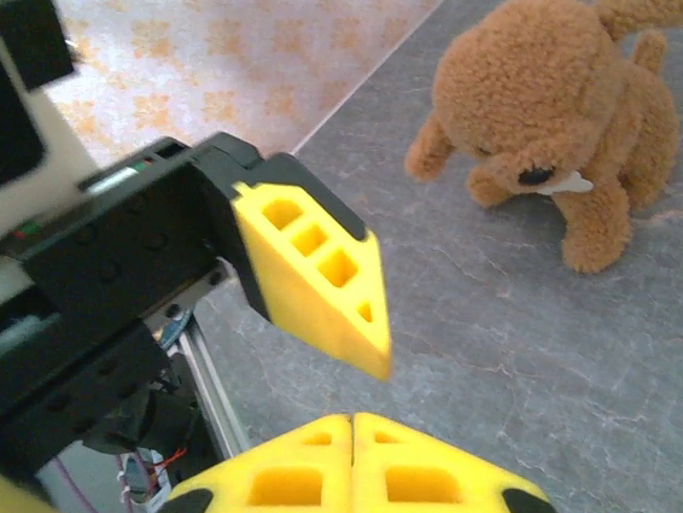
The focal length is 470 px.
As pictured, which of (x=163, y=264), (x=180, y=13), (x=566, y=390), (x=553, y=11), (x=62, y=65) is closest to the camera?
(x=62, y=65)

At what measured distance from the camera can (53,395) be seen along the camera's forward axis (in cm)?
14.2

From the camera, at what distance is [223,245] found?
0.537 feet

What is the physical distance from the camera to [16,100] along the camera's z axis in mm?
98

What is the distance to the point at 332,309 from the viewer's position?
12.7 centimetres

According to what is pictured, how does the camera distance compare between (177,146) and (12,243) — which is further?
(177,146)

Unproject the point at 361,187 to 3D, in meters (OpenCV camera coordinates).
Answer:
(0.025, -0.087, 0.597)

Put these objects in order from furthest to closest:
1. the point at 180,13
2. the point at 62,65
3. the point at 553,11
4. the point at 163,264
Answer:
1. the point at 180,13
2. the point at 553,11
3. the point at 163,264
4. the point at 62,65

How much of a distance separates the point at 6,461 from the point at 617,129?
0.385 m

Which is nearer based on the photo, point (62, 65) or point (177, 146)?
point (62, 65)

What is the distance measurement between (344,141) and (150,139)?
276mm

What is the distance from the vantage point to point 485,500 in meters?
0.061

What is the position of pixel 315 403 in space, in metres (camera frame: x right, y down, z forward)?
(-0.026, 0.150, 0.481)

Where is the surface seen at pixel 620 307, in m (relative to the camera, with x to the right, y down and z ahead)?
(0.223, 0.040, 0.367)

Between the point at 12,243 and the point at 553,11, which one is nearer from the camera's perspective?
the point at 12,243

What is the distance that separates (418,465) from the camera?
7.1cm

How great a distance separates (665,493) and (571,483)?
5.7cm

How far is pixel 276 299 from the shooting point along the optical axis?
0.509 ft

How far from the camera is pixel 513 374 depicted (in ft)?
1.273

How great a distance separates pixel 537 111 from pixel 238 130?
543mm

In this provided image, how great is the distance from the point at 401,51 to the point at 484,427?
0.534 meters

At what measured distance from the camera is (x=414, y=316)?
466 mm

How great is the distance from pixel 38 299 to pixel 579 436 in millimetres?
355
